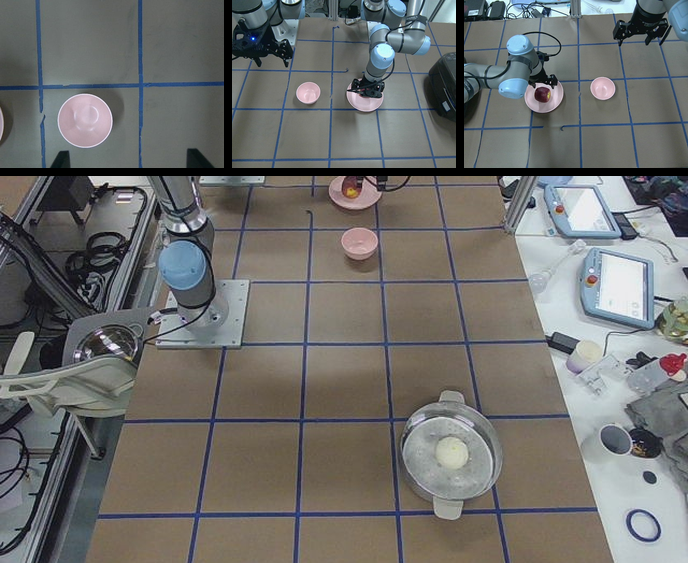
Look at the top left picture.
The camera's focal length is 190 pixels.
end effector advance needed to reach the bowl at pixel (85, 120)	0.300 metres
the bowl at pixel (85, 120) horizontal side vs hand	left
